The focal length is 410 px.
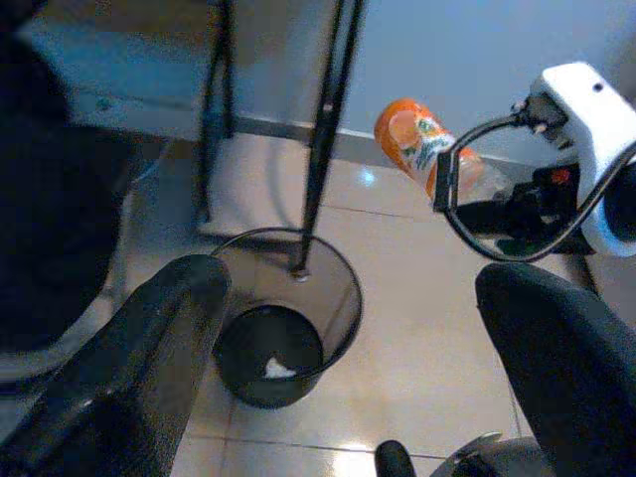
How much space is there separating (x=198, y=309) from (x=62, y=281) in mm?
329

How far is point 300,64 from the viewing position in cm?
88.2

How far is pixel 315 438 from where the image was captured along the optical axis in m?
0.730

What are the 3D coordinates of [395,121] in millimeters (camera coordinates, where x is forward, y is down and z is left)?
(352, -102, -64)

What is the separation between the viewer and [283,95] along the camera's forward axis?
94.8cm

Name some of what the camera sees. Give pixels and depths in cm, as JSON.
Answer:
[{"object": "white scrap", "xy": [278, 369], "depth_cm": 76.9}, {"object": "bin", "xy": [342, 297], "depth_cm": 69.0}]

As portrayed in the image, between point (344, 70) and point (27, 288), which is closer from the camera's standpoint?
point (27, 288)

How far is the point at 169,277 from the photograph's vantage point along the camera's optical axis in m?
0.079

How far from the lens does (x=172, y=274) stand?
3.16 inches

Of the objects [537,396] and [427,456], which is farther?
[427,456]

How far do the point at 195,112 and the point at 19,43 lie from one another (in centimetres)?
25.6

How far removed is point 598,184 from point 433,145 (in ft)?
0.477

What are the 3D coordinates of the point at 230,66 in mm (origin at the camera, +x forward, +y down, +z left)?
(850, -366, 195)

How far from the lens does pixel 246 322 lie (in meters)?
0.811

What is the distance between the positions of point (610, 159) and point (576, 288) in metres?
0.147

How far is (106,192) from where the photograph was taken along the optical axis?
1.405 feet

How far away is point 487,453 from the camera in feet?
1.334

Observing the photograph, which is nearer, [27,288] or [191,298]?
[191,298]
